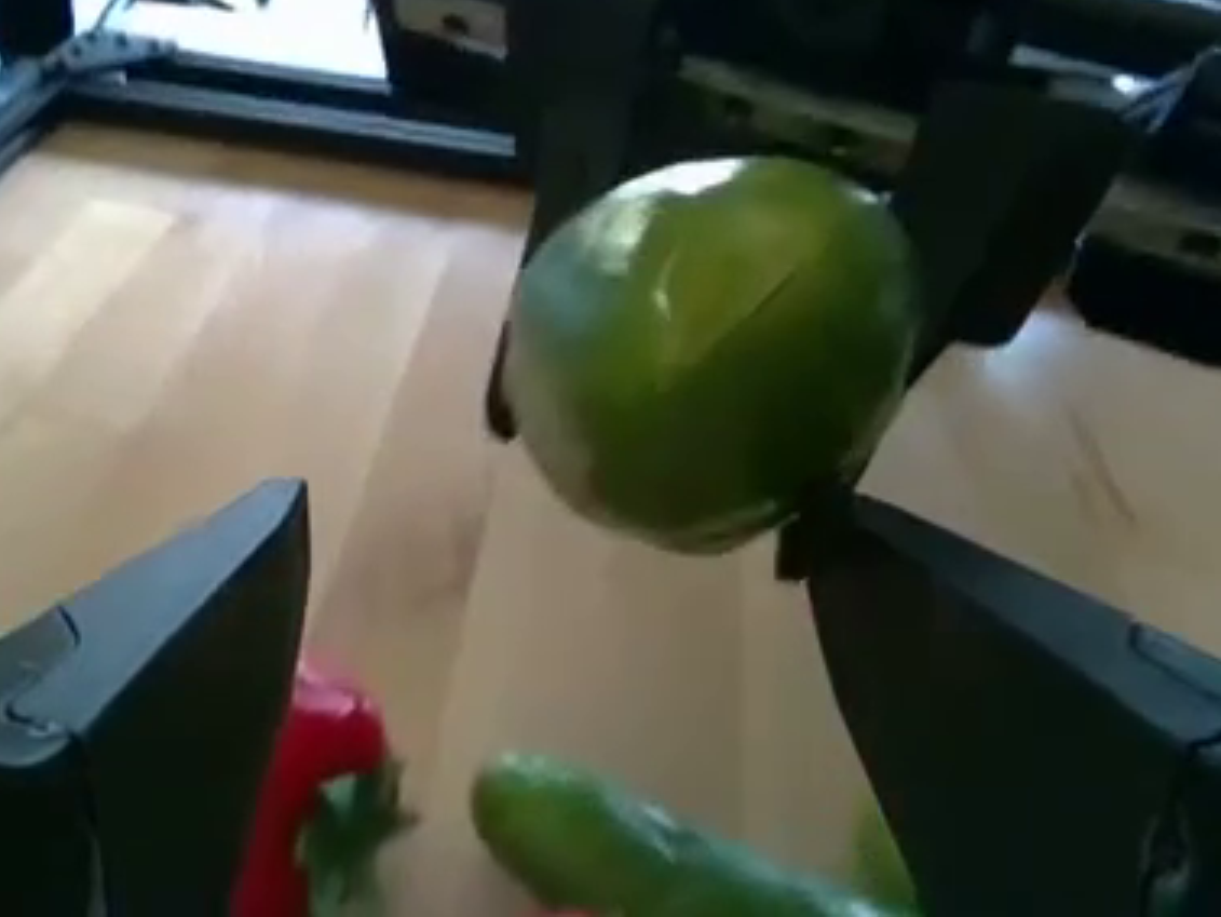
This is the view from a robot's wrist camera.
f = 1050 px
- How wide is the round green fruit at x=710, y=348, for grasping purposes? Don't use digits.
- four centimetres
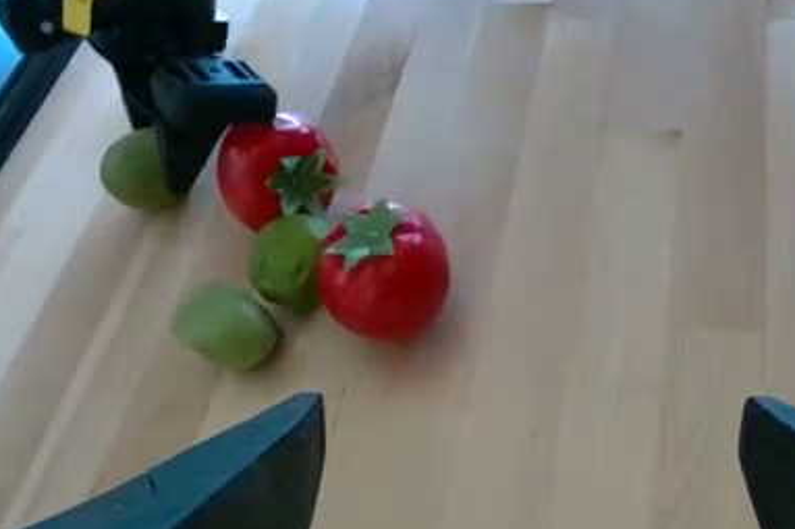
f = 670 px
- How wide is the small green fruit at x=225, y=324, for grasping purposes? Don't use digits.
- five centimetres
